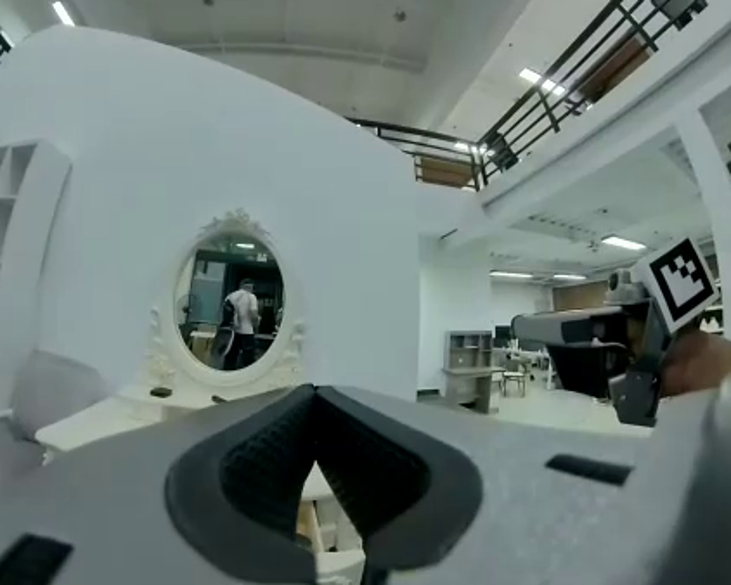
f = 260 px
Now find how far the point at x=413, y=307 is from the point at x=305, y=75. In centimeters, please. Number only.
550.1
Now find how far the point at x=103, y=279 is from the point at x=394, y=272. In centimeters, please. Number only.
131.1
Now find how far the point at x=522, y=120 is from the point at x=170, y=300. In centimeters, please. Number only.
423.6
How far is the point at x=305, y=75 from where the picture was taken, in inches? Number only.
163.3
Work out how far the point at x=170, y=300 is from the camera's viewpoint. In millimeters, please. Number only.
852
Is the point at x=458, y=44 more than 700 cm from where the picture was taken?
no
